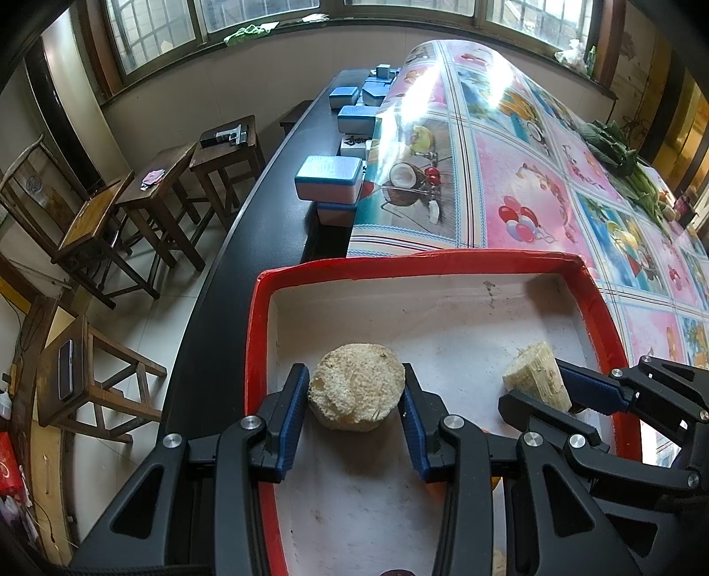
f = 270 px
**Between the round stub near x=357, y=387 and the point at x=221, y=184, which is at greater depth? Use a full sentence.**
Between the round stub near x=357, y=387 and the point at x=221, y=184, the more distant from the lens is the point at x=221, y=184.

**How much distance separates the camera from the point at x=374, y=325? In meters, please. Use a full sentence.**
Along the camera's viewing axis, the point at x=374, y=325 is 0.141 m out.

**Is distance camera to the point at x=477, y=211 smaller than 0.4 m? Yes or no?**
yes

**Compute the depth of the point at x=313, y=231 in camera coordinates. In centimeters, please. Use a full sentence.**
The depth of the point at x=313, y=231 is 18.5 cm.

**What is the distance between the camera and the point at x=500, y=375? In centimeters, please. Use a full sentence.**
In this image, the depth of the point at x=500, y=375 is roughly 12.8 cm.

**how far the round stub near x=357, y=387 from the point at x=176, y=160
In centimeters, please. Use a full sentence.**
The distance from the round stub near x=357, y=387 to the point at x=176, y=160 is 115.8 cm.

